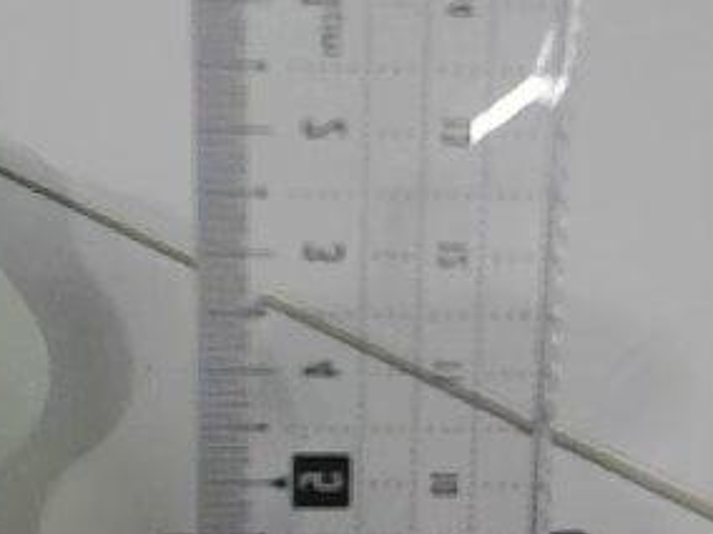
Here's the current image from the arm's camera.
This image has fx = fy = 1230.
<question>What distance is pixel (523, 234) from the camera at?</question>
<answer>Roughly 4.2 in</answer>
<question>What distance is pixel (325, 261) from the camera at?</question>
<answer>Roughly 4.0 in</answer>
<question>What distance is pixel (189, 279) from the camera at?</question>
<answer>Roughly 12.2 in</answer>
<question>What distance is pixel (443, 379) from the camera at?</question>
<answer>Roughly 4.1 in</answer>
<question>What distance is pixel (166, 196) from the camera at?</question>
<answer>Roughly 12.9 in</answer>
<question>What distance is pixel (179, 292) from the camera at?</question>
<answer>Roughly 12.1 in</answer>
